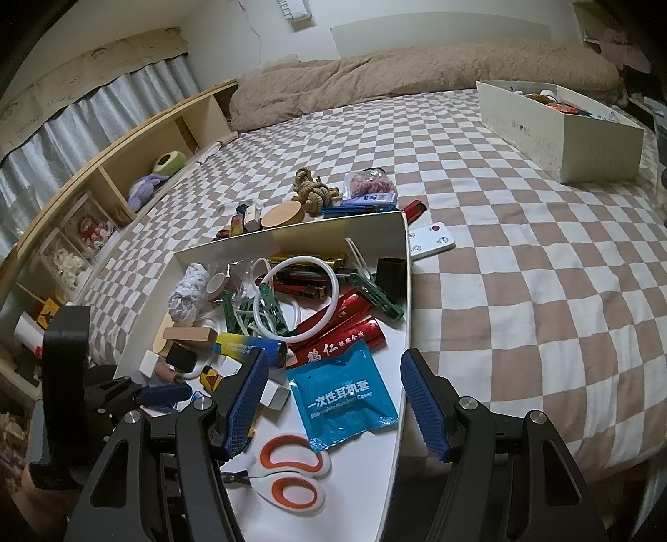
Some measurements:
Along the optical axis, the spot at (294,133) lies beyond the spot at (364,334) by 58.4 centimetres.
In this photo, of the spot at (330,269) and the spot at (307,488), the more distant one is the spot at (330,269).
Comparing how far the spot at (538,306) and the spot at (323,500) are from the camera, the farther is the spot at (538,306).
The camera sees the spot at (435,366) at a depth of 16.5 centimetres.
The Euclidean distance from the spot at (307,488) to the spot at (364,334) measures 12.5 centimetres.
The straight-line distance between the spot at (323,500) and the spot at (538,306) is 21.7 centimetres.
